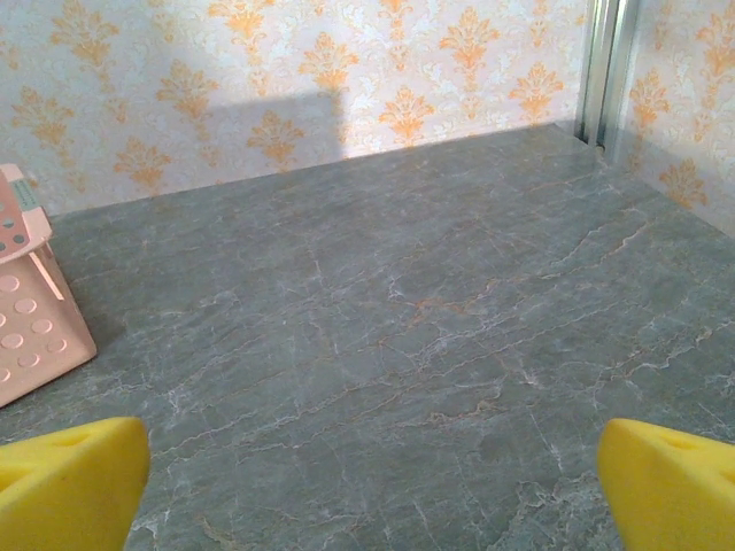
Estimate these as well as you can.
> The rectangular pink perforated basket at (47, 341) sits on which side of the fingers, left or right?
left
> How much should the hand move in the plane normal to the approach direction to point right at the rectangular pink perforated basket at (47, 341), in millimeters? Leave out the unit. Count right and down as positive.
-185, 74
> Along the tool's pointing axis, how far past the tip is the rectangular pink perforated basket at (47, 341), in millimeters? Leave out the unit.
142
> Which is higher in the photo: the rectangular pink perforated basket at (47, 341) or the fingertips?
the rectangular pink perforated basket at (47, 341)
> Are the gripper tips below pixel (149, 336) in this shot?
yes
